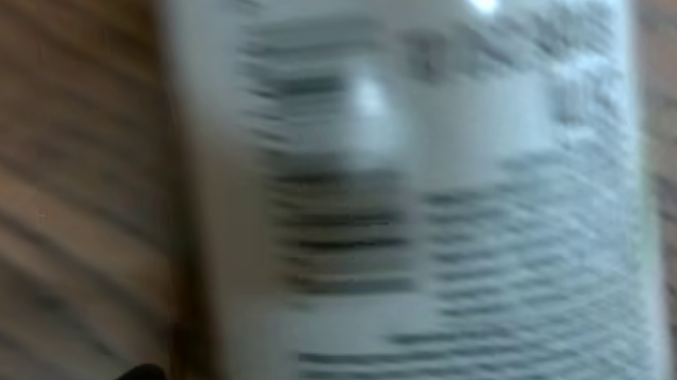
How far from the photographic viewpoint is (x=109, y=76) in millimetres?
103

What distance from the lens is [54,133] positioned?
0.104 metres

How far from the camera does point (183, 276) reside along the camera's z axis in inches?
4.15

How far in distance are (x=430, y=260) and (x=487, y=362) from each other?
0.012 metres

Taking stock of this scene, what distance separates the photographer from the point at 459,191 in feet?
0.206

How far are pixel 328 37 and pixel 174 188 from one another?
51 millimetres

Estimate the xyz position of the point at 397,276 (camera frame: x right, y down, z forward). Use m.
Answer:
(0.006, 0.008, 0.065)

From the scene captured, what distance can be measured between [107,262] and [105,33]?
0.034 meters

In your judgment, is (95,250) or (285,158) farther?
(95,250)

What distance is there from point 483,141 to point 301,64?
0.018 meters

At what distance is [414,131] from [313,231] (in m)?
0.014

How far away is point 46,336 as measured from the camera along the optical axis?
0.352 feet

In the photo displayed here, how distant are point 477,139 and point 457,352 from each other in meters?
0.021

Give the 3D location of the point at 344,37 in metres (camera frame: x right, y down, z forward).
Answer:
(0.001, -0.014, 0.061)

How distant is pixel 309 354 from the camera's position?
6.8 cm

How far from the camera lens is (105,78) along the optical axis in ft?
0.337

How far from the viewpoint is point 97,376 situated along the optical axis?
0.108 m

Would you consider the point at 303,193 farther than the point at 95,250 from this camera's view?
No

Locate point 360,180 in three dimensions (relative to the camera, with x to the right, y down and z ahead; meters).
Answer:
(0.002, -0.001, 0.063)

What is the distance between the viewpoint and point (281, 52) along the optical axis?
62 mm
